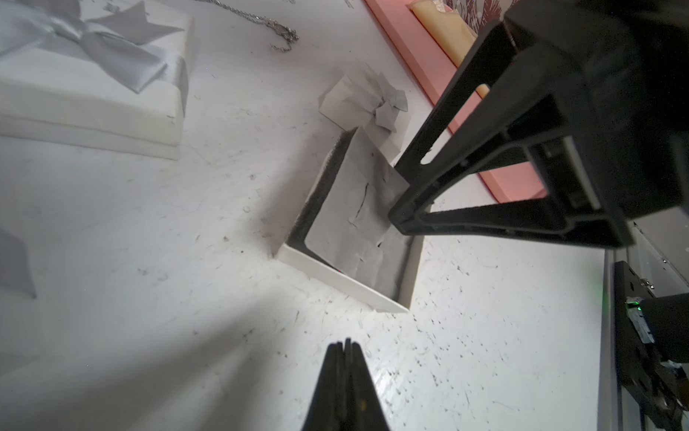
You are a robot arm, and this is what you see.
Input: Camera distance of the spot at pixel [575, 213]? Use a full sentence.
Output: The camera is separated from the spot at pixel [575, 213] by 83 mm.
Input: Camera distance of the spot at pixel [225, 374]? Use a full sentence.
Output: The camera is separated from the spot at pixel [225, 374] by 109 mm.
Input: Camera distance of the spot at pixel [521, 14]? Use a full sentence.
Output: The camera is separated from the spot at pixel [521, 14] by 93 mm.
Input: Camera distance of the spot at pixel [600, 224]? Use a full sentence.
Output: The camera is separated from the spot at pixel [600, 224] by 82 mm.
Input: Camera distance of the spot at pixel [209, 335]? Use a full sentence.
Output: The camera is separated from the spot at pixel [209, 335] by 112 mm.
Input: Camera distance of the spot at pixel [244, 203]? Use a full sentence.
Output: The camera is separated from the spot at pixel [244, 203] by 145 mm.
